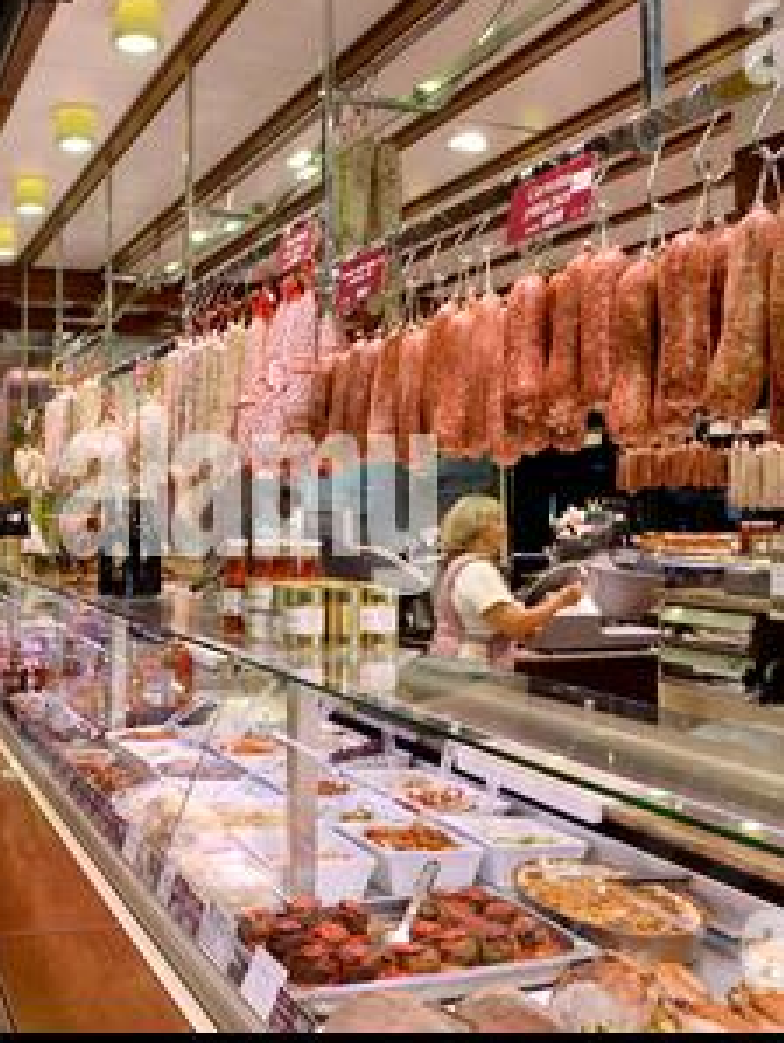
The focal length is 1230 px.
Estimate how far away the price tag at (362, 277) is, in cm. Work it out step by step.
Edge pixels: (386, 249), (340, 315)
Real size: about 20.2 cm
Size in pixels = sqrt((386 - 340)^2 + (315 - 249)^2) = 80 px
Depth = focal length * real size / size in pixels = 1230 * 20.2 / 80 = 310.6 cm
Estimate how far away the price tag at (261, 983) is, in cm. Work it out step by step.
Edge pixels: (277, 958), (251, 1012)
Real size: about 8.4 cm
Size in pixels = sqrt((277 - 251)^2 + (1012 - 958)^2) = 60 px
Depth = focal length * real size / size in pixels = 1230 * 8.4 / 60 = 172.2 cm
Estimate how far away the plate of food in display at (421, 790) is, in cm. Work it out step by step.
Edge pixels: (356, 777), (507, 802)
Real size: about 34.5 cm
Size in pixels = sqrt((507 - 356)^2 + (802 - 777)^2) = 153 px
Depth = focal length * real size / size in pixels = 1230 * 34.5 / 153 = 277.4 cm
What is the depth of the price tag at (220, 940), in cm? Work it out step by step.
Edge pixels: (220, 905), (220, 970)
Real size: about 10.3 cm
Size in pixels = 970 - 905 = 65 px
Depth = focal length * real size / size in pixels = 1230 * 10.3 / 65 = 194.9 cm
